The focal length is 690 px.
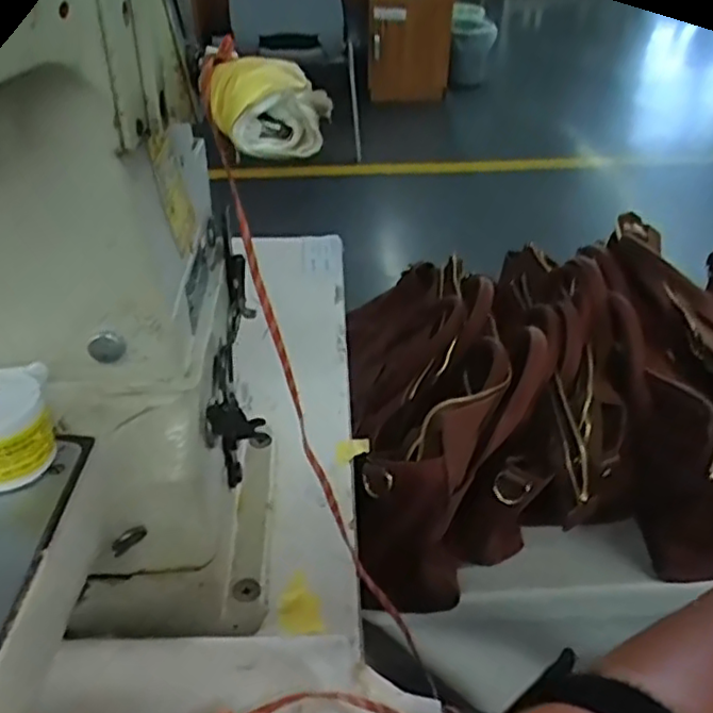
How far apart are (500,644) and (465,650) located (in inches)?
1.41

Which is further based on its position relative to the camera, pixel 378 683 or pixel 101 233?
pixel 378 683

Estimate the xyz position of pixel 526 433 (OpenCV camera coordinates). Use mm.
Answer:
(153, 70, 623)

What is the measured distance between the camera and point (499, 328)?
2.052 feet

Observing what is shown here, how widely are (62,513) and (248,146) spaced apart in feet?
0.49

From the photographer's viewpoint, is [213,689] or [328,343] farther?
[328,343]

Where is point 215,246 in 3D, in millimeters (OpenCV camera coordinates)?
(-78, -61, 383)

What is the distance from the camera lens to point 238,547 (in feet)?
1.35

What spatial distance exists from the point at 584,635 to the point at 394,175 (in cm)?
241.0

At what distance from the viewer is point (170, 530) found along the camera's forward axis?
326mm

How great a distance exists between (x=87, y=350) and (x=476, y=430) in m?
0.33

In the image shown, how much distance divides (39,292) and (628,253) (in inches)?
19.96

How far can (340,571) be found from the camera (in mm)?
423

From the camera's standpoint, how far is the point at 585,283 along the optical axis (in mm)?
628

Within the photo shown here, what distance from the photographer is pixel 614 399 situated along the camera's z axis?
0.62m

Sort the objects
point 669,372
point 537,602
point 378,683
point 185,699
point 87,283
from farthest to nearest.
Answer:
point 537,602 > point 669,372 > point 378,683 > point 185,699 > point 87,283

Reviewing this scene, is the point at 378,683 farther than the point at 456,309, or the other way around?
the point at 456,309

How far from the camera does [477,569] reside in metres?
0.63

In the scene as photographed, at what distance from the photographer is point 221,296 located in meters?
0.39

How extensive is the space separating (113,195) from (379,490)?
336mm

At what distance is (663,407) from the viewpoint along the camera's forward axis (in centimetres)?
58.1

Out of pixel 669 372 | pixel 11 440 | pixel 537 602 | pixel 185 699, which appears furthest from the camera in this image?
pixel 537 602

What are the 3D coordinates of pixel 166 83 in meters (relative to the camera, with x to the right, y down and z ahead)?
(-0.075, -0.108, 0.273)
